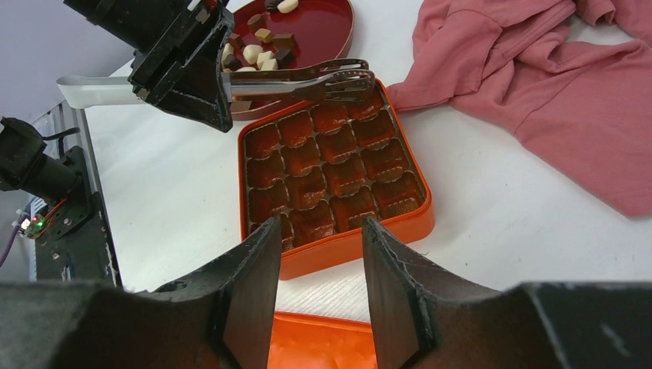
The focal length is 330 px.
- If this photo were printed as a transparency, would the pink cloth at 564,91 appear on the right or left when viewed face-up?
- Right.
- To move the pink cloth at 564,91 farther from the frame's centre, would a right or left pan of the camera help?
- Left.
